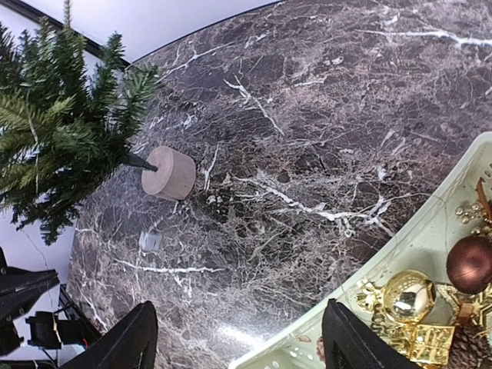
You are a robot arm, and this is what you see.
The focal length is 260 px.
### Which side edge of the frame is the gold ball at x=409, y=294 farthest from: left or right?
left

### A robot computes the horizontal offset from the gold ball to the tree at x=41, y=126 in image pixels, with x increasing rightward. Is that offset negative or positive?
negative

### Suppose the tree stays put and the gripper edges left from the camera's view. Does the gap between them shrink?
yes

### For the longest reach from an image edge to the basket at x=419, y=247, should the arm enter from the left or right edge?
left

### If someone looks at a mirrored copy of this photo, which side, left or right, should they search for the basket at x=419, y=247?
left

